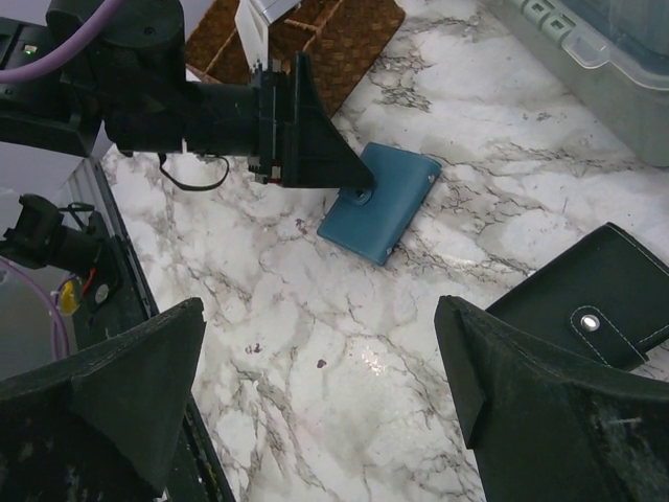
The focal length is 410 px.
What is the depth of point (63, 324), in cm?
62.9
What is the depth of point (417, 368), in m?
0.31
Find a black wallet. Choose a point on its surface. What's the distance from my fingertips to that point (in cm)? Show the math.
Where the fingertips would meet: pixel (321, 307), depth: about 14.9 cm
Black wallet: pixel (596, 302), depth: about 24.3 cm
Forward = object depth - fingertip depth = 24.3 - 14.9 = 9.4 cm
Right of the fingertips: about 16.1 cm
Down from the fingertips: about 1.0 cm
Distance = sqrt(forward^2 + right^2 + down^2) = sqrt(9.4^2 + 16.1^2 + 1.0^2) = 18.7 cm
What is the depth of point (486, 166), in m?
0.34
